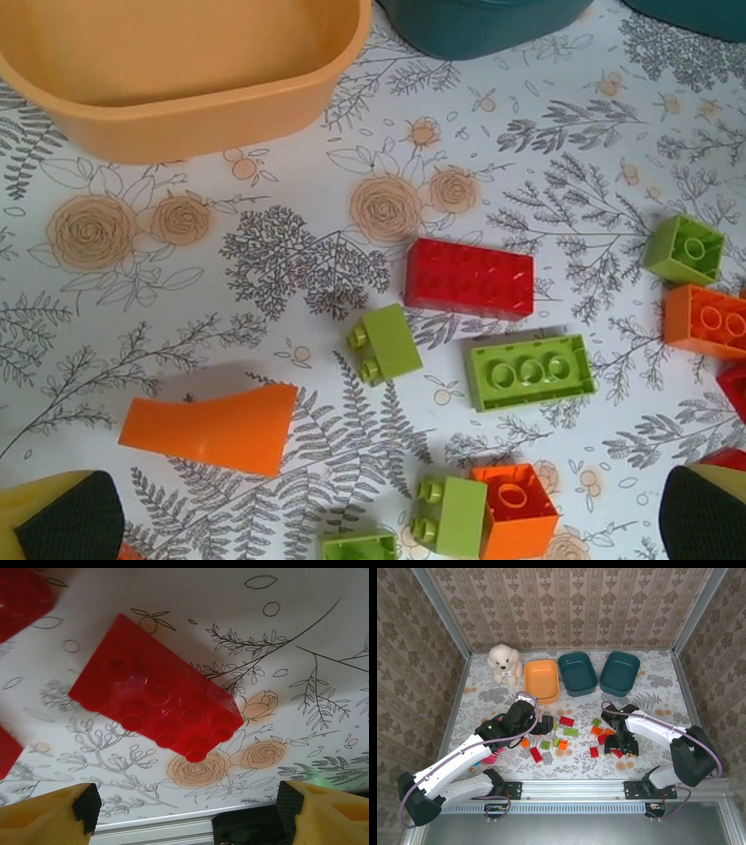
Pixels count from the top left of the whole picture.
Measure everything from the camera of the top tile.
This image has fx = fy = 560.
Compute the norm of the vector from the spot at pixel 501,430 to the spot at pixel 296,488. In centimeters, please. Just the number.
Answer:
10.6
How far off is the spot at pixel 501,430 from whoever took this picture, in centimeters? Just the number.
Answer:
28.1
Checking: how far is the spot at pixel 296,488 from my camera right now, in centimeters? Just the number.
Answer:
25.4
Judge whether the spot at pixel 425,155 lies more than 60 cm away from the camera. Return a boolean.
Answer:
false
